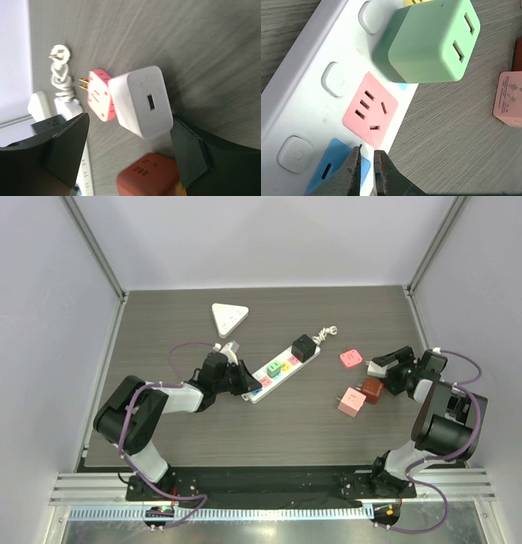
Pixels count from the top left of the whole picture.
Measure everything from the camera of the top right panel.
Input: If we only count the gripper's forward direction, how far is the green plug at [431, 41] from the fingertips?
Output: Around 0.030 m forward.
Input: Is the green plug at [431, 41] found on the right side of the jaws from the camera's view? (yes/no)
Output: yes
